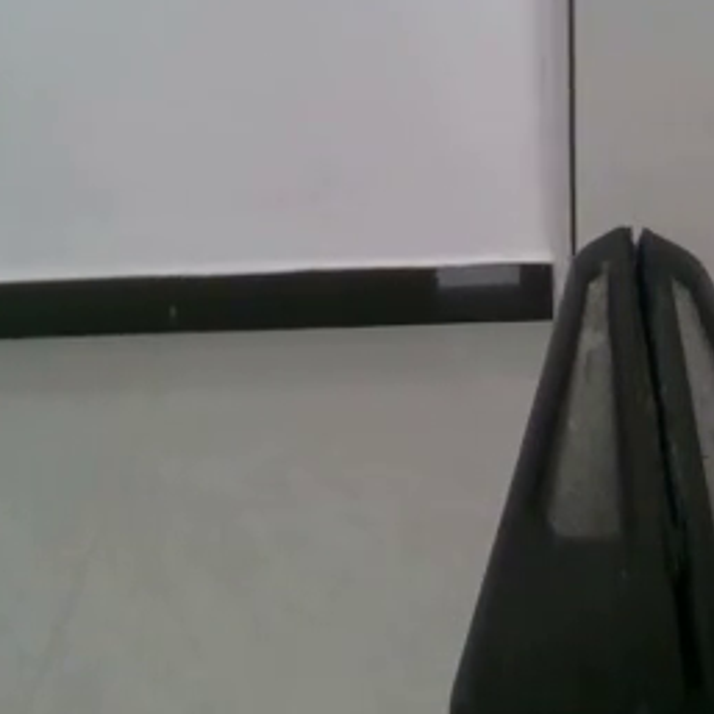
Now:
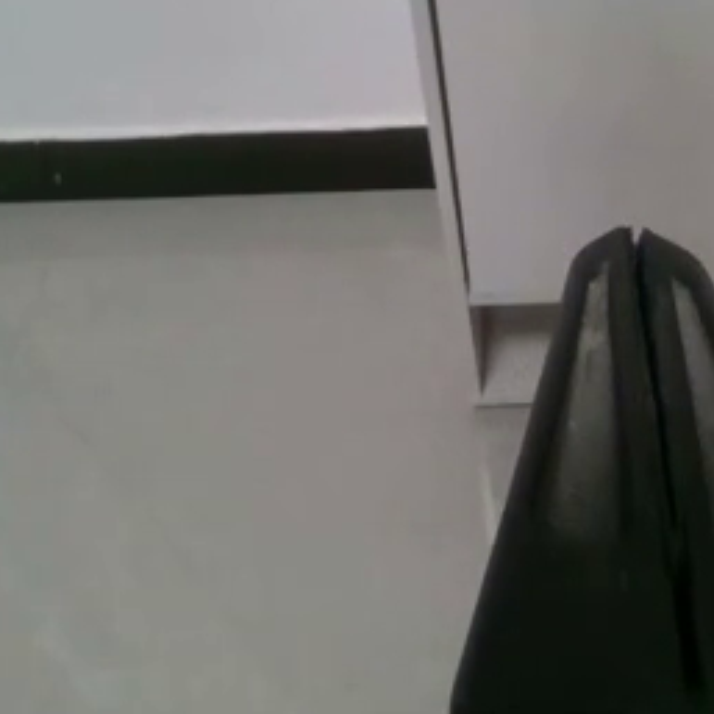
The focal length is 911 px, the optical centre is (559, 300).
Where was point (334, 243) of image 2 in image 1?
[430, 368]
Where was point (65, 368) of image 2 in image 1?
[182, 482]
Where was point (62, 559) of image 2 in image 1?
[181, 661]
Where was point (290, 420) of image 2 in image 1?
[395, 530]
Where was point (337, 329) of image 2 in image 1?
[436, 446]
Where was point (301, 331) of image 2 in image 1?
[402, 448]
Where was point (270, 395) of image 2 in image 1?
[376, 507]
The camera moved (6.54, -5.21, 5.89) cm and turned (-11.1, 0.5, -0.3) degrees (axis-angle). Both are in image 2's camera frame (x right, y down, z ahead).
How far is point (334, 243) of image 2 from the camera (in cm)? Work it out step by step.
Match in image 1: (430, 368)
Lens distortion: small
Corrected for the turn = (430, 368) rotated by (11.1, -0.5, 0.3) degrees = (421, 190)
Disparity in x = 421 - 334 = 87 px
Pixels from centre = 421 - 559 = -138 px
Depth = (focal length * move right - pixels from centre * move ahead) / disparity = (911 * 6.54 - (-138) * 5.89) / 87 = (5957.94 - (-812.82)) / 87 = 6770.76 / 87 = 77.8 cm
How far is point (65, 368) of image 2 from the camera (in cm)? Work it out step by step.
Match in image 1: (182, 482)
Lens distortion: small
Corrected for the turn = (182, 482) rotated by (11.1, -0.5, 0.3) degrees = (180, 302)
Disparity in x = 180 - 65 = 115 px
Pixels from centre = 180 - 559 = -379 px
Depth = (focal length * move right - pixels from centre * move ahead) / disparity = (911 * 6.54 - (-379) * 5.89) / 115 = (5957.94 - (-2232.31)) / 115 = 8190.25 / 115 = 71.2 cm
